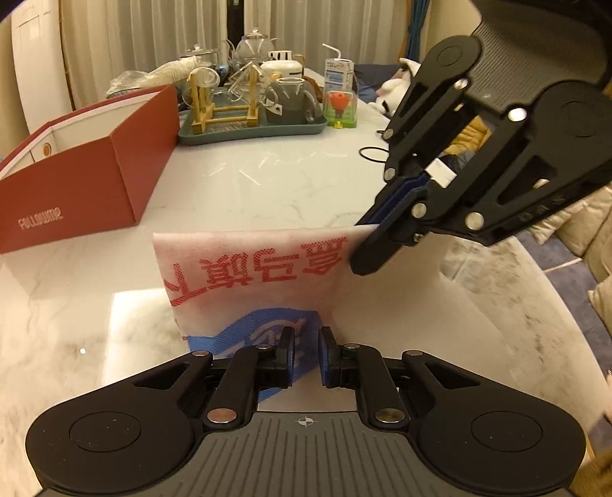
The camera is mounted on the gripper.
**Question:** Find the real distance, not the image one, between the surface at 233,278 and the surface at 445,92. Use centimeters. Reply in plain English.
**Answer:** Measured in 3D, the distance from the surface at 233,278 to the surface at 445,92 is 15.0 centimeters.

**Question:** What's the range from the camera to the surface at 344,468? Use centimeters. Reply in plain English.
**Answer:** The distance between the lens and the surface at 344,468 is 4.2 centimeters.

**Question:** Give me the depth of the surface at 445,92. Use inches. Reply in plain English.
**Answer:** In this image, the depth of the surface at 445,92 is roughly 4.8 inches.

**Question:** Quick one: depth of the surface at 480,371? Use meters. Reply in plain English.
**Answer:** The depth of the surface at 480,371 is 0.175 meters.

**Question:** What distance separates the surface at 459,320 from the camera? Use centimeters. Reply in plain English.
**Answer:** The camera sees the surface at 459,320 at a depth of 20.7 centimeters.

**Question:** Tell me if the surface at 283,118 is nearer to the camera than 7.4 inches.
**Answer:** nope

